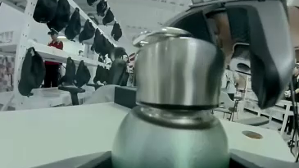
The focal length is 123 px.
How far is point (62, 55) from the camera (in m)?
0.767
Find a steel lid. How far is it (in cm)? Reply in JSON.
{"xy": [178, 70], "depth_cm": 6.5}
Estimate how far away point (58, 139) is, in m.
0.180
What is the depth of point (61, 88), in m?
0.852
